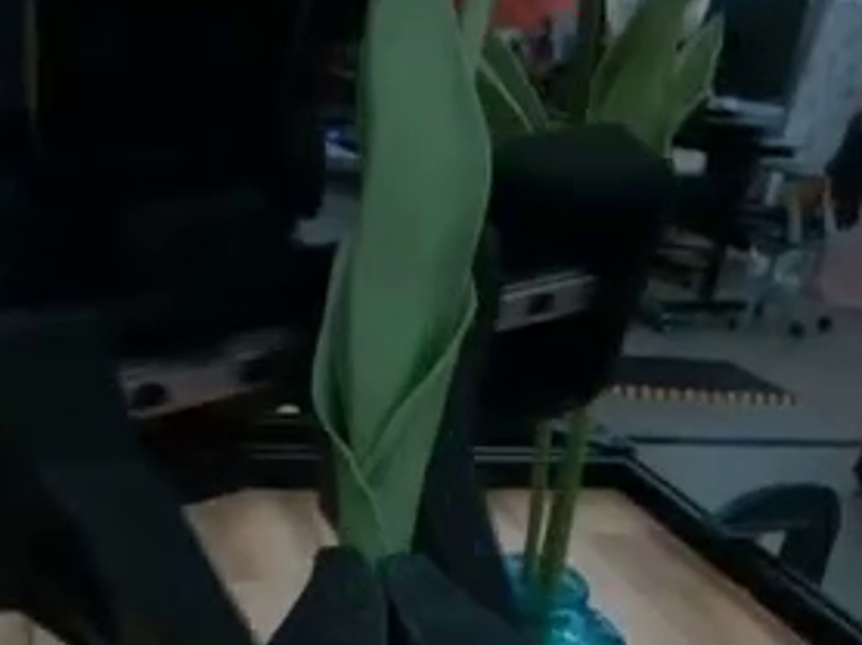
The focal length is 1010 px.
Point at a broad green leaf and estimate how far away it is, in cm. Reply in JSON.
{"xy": [404, 293], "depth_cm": 12.8}
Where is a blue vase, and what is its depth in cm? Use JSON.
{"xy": [575, 637], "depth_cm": 33.7}
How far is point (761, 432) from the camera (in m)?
3.362
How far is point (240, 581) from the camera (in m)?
0.496
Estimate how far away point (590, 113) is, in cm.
22.5
